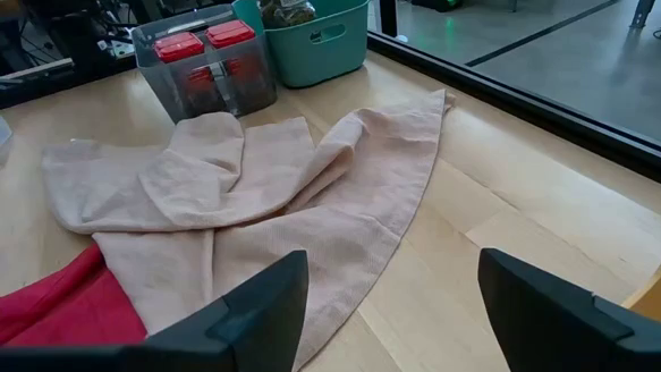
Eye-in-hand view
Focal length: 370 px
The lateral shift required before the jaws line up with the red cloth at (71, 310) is 0.206 metres to the left.
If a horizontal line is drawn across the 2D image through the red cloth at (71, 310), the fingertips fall above it.
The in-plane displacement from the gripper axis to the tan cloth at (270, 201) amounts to 0.085 metres to the left and 0.048 metres down.
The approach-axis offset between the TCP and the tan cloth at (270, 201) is 0.186 metres.
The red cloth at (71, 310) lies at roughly 0.248 metres from the camera.
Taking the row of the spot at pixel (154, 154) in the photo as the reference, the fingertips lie below it.
